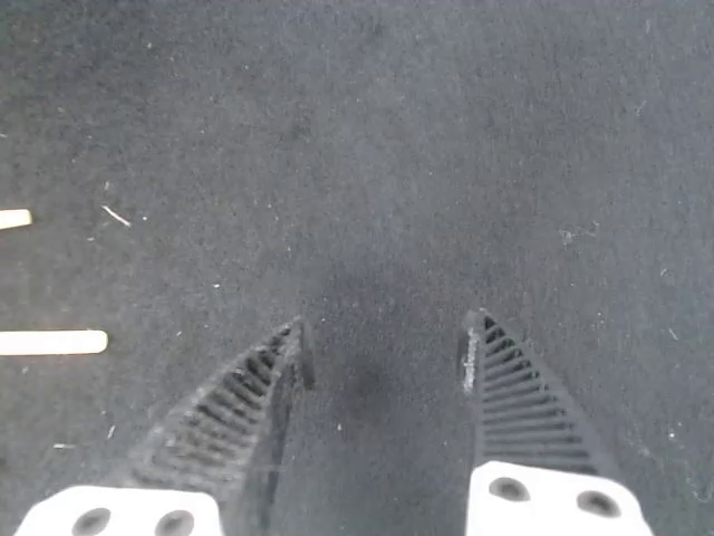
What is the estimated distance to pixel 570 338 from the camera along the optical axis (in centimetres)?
15.7

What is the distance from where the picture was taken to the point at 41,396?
0.134 meters

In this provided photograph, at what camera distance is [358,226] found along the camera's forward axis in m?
0.150

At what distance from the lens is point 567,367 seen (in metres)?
0.156

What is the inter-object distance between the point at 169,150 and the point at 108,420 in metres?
0.075

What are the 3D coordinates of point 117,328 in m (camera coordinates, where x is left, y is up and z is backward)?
(0.063, -0.018, -0.138)

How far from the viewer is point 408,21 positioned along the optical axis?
0.156 metres

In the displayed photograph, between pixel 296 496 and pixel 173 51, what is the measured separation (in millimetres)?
130

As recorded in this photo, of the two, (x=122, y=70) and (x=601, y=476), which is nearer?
(x=601, y=476)

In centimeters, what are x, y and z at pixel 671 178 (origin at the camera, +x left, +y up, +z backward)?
(-10.4, 2.7, -16.5)

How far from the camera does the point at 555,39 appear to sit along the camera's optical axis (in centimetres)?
16.3

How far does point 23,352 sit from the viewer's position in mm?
133

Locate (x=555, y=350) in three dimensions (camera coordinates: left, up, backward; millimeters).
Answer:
(-63, -27, -156)

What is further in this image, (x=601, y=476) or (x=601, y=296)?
(x=601, y=296)

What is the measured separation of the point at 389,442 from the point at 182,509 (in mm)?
89

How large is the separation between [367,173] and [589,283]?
0.254ft

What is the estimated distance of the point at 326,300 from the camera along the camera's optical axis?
0.147m

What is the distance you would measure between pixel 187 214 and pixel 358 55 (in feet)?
0.228

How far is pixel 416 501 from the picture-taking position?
14.6 centimetres

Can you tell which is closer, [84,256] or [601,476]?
[601,476]

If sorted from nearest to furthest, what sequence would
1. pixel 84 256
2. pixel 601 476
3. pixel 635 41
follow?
pixel 601 476 → pixel 84 256 → pixel 635 41

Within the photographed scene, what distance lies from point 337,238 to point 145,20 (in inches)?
3.26

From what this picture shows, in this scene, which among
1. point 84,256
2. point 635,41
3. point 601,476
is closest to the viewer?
point 601,476
